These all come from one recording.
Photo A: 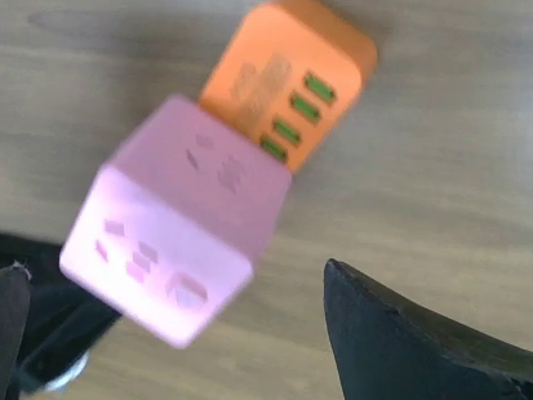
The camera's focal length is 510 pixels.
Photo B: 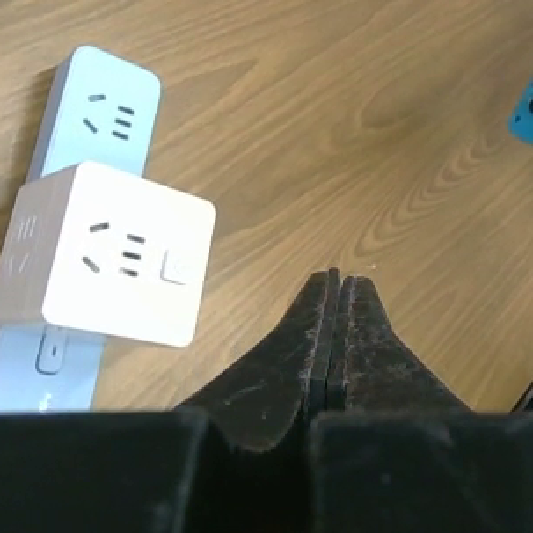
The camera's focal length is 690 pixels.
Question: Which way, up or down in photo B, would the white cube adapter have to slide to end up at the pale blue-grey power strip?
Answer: Up.

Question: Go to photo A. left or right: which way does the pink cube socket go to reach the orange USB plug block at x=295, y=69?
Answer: Right.

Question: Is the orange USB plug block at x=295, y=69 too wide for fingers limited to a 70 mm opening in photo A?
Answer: No.

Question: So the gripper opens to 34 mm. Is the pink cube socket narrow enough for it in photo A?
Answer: No.

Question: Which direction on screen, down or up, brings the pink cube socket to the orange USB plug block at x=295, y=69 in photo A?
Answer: Up.

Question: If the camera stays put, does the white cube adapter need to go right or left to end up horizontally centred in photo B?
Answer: Right.

